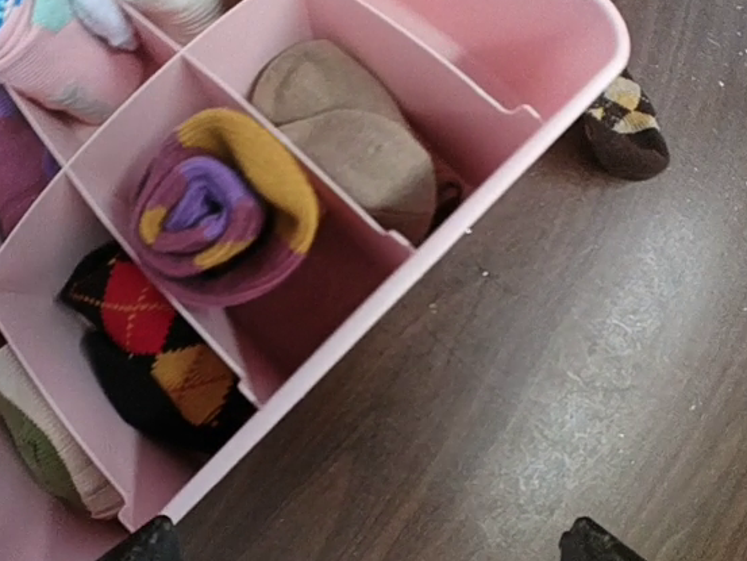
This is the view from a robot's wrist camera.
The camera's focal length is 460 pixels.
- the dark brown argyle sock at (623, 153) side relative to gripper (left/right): right
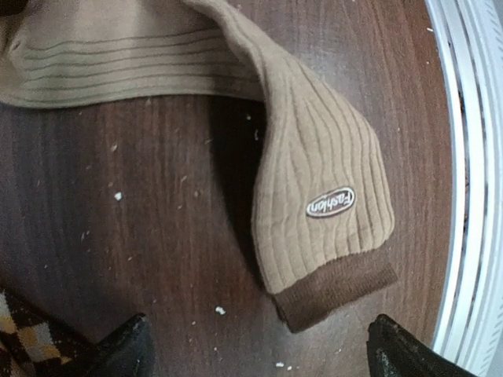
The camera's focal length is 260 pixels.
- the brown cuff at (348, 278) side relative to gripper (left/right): right
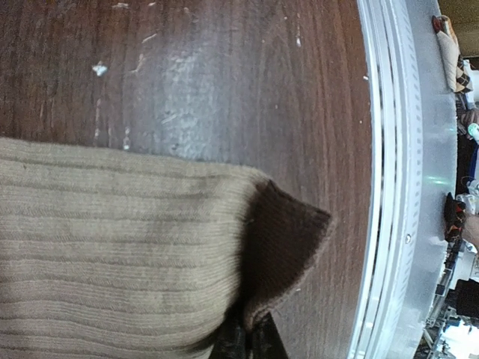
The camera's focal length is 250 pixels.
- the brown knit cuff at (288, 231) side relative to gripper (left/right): right
